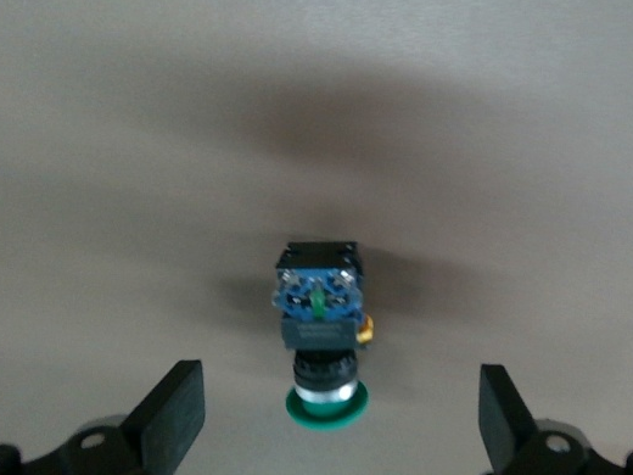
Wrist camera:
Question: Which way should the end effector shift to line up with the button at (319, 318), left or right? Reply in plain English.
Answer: Left, I think.

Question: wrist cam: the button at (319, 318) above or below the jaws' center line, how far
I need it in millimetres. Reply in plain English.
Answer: Shift 8 mm up to line up.

